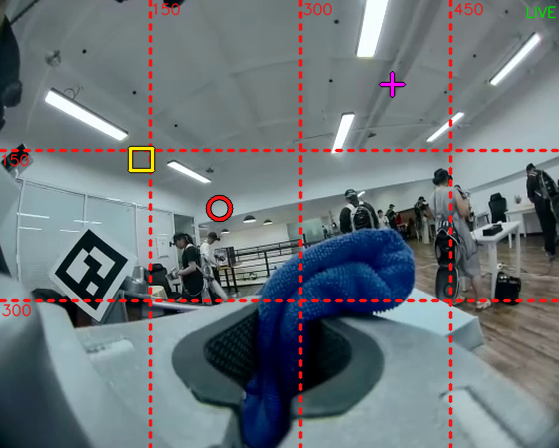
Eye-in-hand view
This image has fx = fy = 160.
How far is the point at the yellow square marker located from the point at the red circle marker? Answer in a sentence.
The Euclidean distance from the point at the yellow square marker to the point at the red circle marker measures 8.0 feet.
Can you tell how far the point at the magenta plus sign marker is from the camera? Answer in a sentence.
From where the picture was taken, the point at the magenta plus sign marker is about 6.1 feet away.
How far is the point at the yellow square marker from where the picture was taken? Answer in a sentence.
The range from the camera to the point at the yellow square marker is 9.1 feet.
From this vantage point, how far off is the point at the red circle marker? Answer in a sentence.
The point at the red circle marker is at a depth of 15.0 feet.
